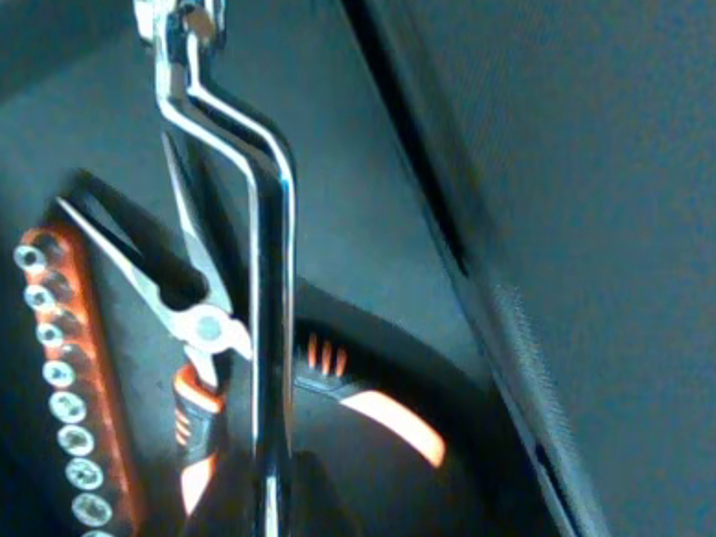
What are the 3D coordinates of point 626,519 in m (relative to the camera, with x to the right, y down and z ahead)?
(0.089, 0.084, 0.215)

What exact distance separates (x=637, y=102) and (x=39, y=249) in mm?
178

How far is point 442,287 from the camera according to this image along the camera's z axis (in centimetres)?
19.2

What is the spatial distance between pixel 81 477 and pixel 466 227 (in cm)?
15.4

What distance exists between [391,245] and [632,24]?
0.09 metres

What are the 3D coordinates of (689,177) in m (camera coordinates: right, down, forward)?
(0.092, -0.026, 0.181)

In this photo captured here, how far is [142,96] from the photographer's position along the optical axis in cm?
17.2

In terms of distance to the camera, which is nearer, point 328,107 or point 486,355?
point 328,107

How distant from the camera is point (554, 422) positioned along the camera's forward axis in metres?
0.20

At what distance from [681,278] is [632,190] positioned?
0.03m

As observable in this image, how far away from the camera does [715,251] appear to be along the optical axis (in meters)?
0.19

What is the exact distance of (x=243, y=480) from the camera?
7.8 cm

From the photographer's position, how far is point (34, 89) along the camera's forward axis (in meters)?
0.17

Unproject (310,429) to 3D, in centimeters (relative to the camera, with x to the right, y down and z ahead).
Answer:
(-1.7, 5.6, 20.7)

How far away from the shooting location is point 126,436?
209mm

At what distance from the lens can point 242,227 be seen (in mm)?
182

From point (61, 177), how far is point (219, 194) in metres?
0.05

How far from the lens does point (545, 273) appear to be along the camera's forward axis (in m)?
0.19

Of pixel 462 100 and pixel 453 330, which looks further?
pixel 453 330

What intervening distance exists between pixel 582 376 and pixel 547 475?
0.04 m

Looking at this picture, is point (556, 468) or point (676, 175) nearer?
point (676, 175)
